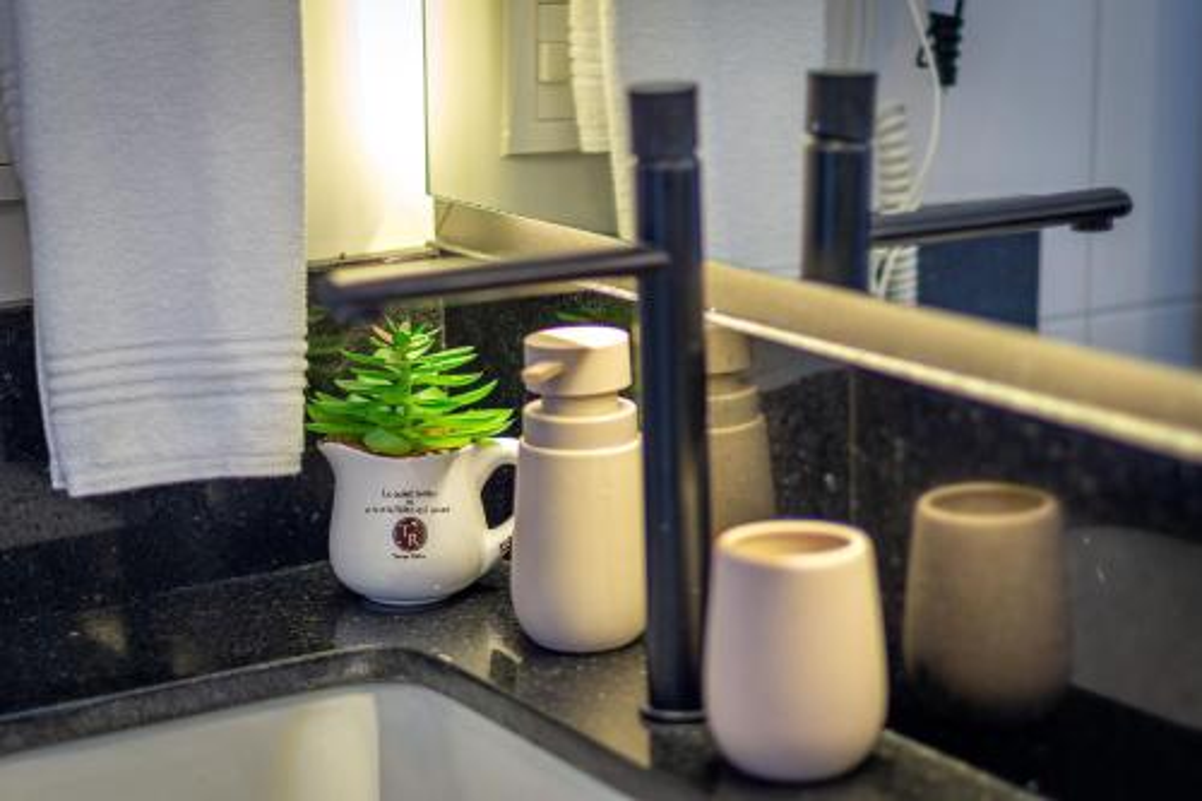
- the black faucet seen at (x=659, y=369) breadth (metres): 0.177
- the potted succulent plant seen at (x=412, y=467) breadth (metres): 0.099
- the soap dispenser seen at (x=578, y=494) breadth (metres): 0.063
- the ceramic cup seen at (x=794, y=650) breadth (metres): 0.081
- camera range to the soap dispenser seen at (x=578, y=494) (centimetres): 167.0
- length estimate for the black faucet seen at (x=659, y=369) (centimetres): 29.6
